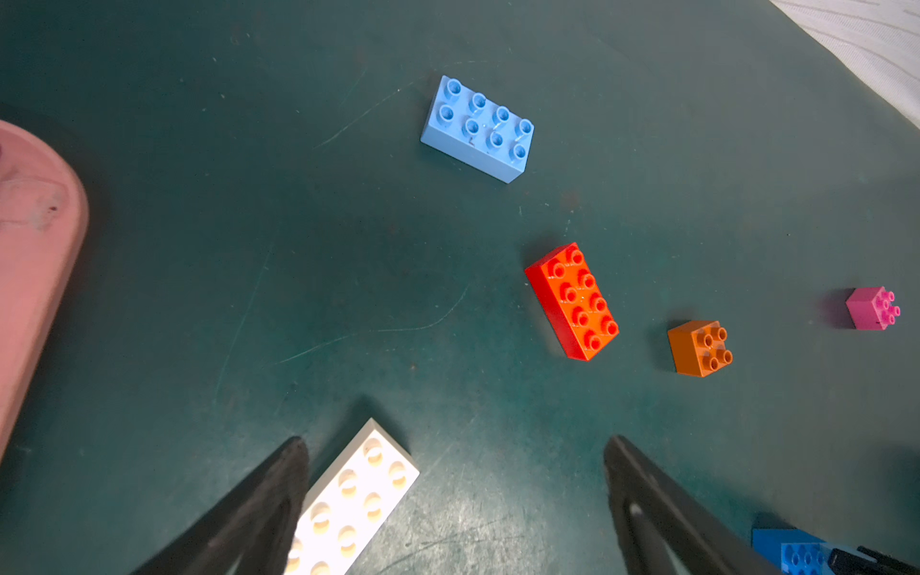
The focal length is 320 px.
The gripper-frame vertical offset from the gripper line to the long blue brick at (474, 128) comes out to 7.7 cm up.
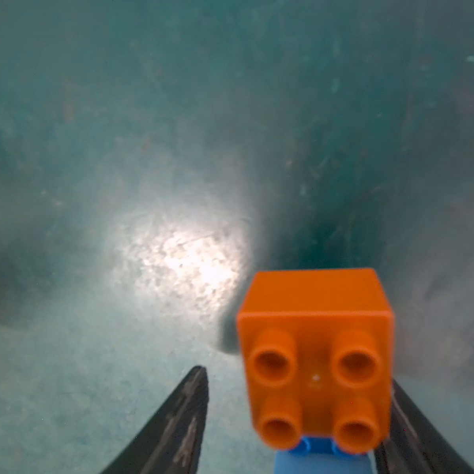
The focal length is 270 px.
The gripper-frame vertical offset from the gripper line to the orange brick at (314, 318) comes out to 4.9 cm up.
